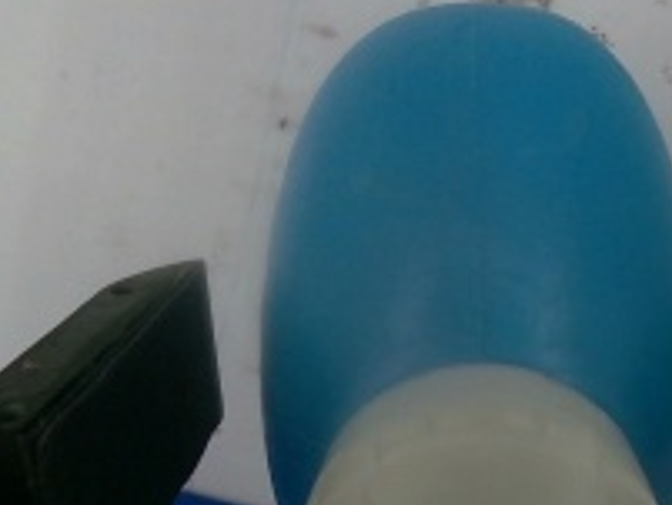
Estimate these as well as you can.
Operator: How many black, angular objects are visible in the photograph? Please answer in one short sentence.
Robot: There is one black, angular object.
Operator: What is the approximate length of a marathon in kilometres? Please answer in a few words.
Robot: About 42.2 kilometres
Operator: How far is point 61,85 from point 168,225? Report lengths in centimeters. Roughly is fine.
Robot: roughly 6 cm
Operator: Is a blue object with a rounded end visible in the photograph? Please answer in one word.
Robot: Yes
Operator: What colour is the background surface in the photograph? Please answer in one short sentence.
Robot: The background surface is whitish grey.
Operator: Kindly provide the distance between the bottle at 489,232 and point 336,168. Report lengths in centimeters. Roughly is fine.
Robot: roughly 2 cm
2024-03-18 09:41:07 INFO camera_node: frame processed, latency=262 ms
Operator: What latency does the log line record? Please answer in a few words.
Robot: 262 ms
